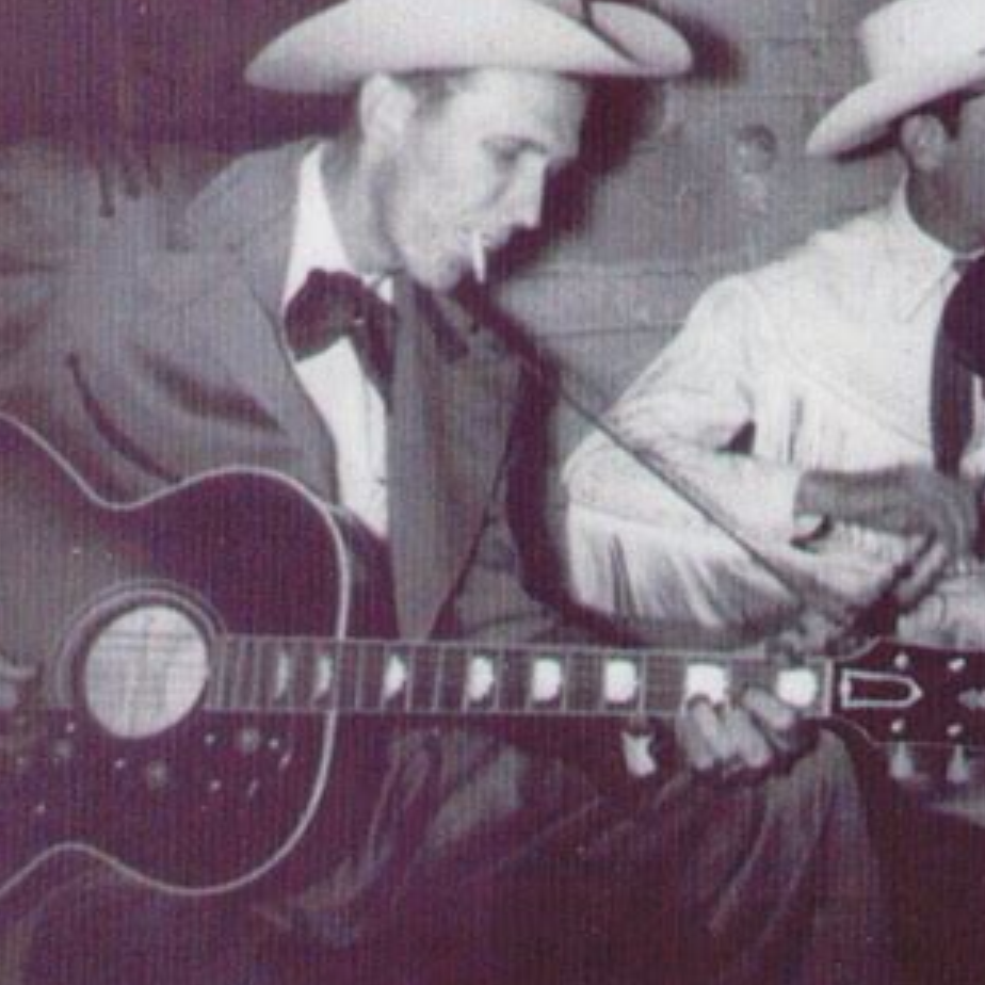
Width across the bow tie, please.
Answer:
0.09 m
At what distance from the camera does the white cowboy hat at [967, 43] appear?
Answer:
2.20 m
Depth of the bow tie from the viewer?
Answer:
2.13 m
